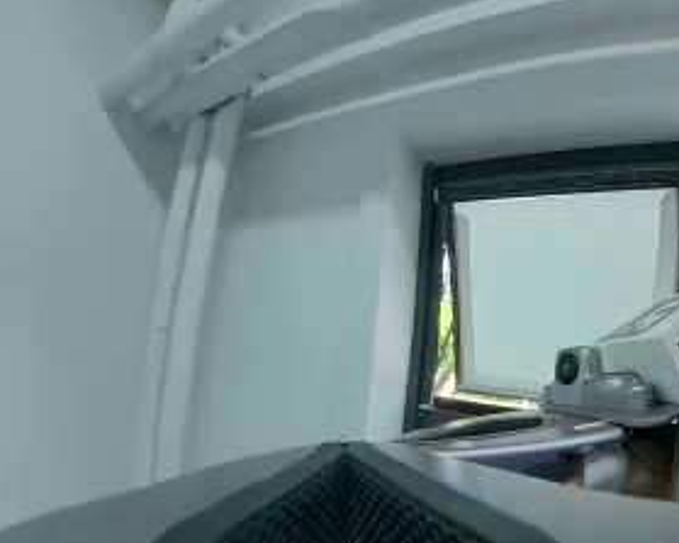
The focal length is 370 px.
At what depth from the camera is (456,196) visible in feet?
4.41

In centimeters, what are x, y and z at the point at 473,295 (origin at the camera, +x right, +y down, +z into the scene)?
(54.2, 9.9, 143.6)

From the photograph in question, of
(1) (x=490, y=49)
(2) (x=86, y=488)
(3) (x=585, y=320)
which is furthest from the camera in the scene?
(2) (x=86, y=488)

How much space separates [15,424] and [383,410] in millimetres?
1461

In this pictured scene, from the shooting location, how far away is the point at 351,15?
94.0 cm

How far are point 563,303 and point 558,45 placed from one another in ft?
2.92

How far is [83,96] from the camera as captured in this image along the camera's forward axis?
1.39 metres

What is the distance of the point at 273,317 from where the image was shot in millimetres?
1341

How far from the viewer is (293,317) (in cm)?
128.8

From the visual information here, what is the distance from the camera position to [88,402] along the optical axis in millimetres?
1414

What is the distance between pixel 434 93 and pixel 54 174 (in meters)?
1.56

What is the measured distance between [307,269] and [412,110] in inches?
26.04

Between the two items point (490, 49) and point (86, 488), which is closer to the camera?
point (490, 49)

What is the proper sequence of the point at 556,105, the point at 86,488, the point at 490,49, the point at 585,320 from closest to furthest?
the point at 556,105
the point at 490,49
the point at 585,320
the point at 86,488

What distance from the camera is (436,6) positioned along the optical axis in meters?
0.85

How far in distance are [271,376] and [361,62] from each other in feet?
3.90

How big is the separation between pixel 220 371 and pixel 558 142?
60.67 inches

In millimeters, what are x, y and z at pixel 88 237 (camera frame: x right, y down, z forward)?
(-1113, -150, 1446)

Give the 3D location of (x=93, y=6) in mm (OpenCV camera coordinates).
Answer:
(-1202, -1295, 1359)

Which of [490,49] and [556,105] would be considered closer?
[556,105]

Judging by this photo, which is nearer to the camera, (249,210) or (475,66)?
(475,66)

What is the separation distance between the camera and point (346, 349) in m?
1.14

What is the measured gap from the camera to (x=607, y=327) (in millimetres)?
1144
